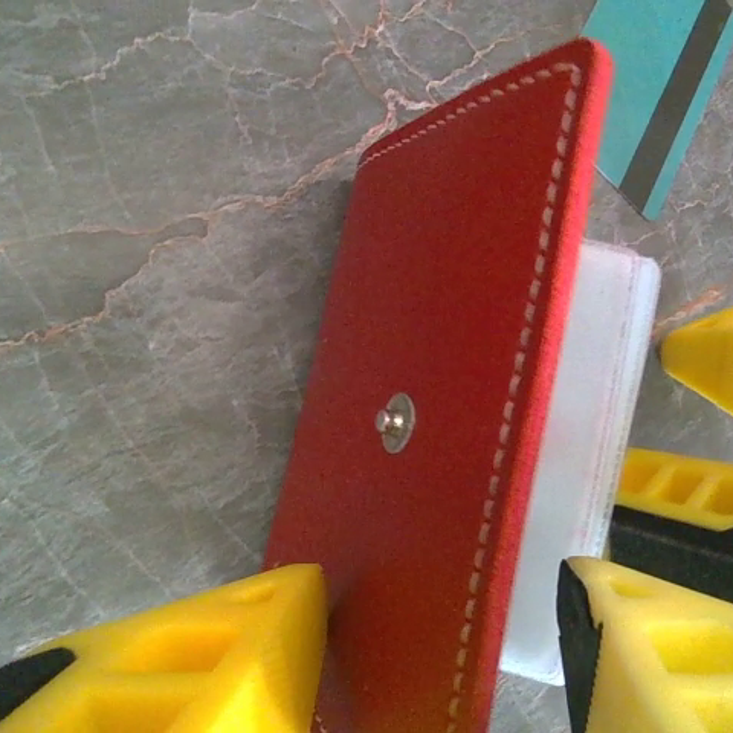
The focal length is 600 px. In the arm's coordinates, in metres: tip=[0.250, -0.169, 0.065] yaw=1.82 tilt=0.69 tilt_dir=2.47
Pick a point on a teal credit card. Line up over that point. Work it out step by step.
Teal credit card: pixel (658, 95)
Spot straight below the gripper: (315, 508)
Error right in the image ≈ 0.115 m
Error up in the image ≈ 0.115 m
Image right, in the arm's axes = (cos(yaw), sin(yaw)) = (cos(1.82), sin(1.82)) = (-0.247, 0.969)
Image up, in the arm's axes = (-sin(yaw), cos(yaw)) = (-0.969, -0.247)
Move = error right × image right + error up × image up = 0.115 × (-0.247, 0.969) + 0.115 × (-0.969, -0.247) = (-0.140, 0.083) m
Target = tip + move = (0.250, -0.169) + (-0.140, 0.083) = (0.110, -0.086) m
Distance to move = √((-0.140)² + 0.083²) = 0.163 m
Lined up to begin with (within 0.02 m)? 0.163 ≥ 0.02, so no
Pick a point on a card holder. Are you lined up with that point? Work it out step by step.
Card holder: pixel (442, 351)
Spot straight below the gripper: (315, 508)
Error right in the image ≈ -0.001 m
Error up in the image ≈ 0.037 m
Image right, in the arm's axes = (cos(yaw), sin(yaw)) = (cos(1.82), sin(1.82)) = (-0.247, 0.969)
Image up, in the arm's axes = (-sin(yaw), cos(yaw)) = (-0.969, -0.247)
Move = error right × image right + error up × image up = -0.001 × (-0.247, 0.969) + 0.037 × (-0.969, -0.247) = (-0.036, -0.010) m
Target = tip + move = (0.250, -0.169) + (-0.036, -0.010) = (0.214, -0.179) m
Distance to move = √((-0.036)² + (-0.010)²) = 0.037 m
Lined up (within 0.02 m)? 0.037 ≥ 0.02, so no
